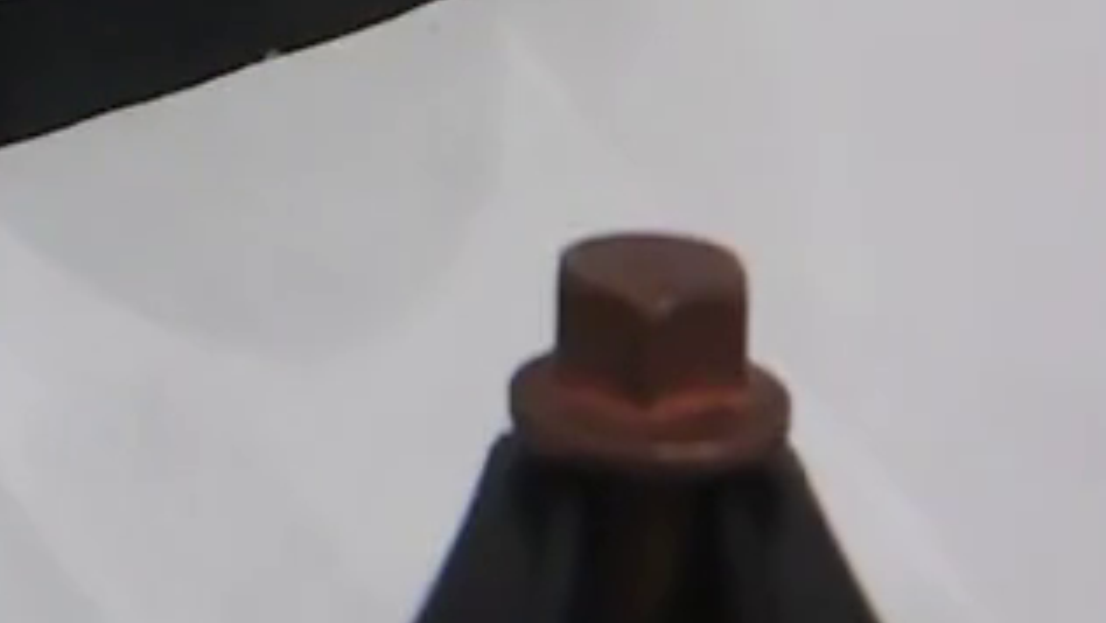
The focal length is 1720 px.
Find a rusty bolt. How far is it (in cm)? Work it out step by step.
Location: (649, 386)
Edges: (651, 236), (651, 470)
Size in pixels = 470 − 236 = 234 px
Physical size ≈ 1.5 cm
Depth = focal length × physical size ÷ size in pixels = 1720 × 1.5 ÷ 234 = 11.0 cm
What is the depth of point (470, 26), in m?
0.695
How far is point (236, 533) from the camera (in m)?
0.456
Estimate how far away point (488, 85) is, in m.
0.674
